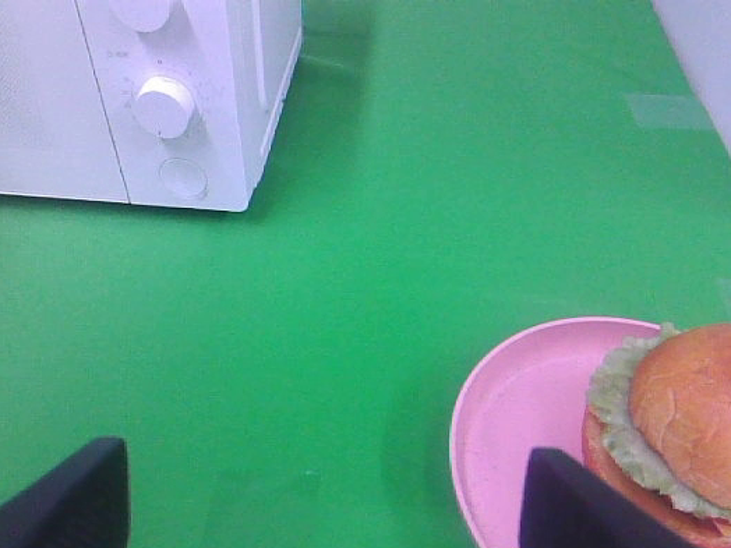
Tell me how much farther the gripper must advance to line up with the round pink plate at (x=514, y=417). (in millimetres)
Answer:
266 mm
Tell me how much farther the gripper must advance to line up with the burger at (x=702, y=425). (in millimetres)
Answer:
183 mm
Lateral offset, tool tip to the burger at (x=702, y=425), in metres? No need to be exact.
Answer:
0.18 m right
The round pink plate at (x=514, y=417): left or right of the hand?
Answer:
right
